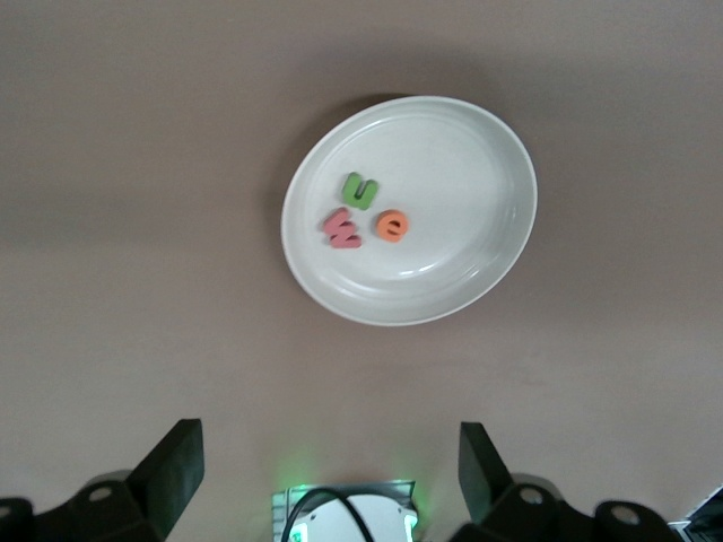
Figure out whether the point at (16, 185) or the point at (660, 385) is nearer the camera.
the point at (16, 185)

Checking: how far is the point at (26, 350) from my camera right now? Roughly is fine.
386 millimeters

So how far away from us is the point at (441, 262) in this picture? Roughly is fine.
385 millimeters

Which is farther away in this picture, the point at (397, 241) or the point at (67, 61)?
the point at (397, 241)

how far away is the point at (242, 18) from the camera in this shot
Roughly is fine.
264 millimeters

How far off is the point at (397, 241) from the point at (16, 185)? Roughly is fine.
278 millimeters

The point at (660, 385) is how far from the point at (67, 61)? Roughly is fine.
672 millimeters

